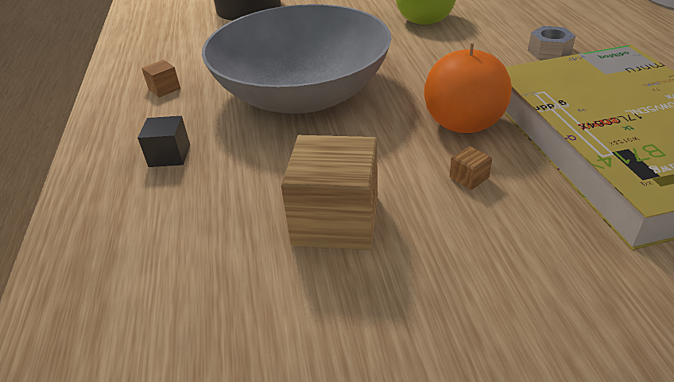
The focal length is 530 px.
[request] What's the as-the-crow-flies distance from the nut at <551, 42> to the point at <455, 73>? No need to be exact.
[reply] About 18 centimeters.
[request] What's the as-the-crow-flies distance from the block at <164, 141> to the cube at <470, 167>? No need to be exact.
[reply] About 25 centimeters.
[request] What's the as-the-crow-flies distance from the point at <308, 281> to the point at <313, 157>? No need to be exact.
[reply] About 8 centimeters.
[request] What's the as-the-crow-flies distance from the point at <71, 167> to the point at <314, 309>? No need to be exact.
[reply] About 27 centimeters.
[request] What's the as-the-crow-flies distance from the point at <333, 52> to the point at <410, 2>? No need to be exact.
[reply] About 12 centimeters.
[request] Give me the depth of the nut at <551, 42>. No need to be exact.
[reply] About 54 centimeters.
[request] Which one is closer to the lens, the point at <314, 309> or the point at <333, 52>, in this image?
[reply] The point at <314, 309>.
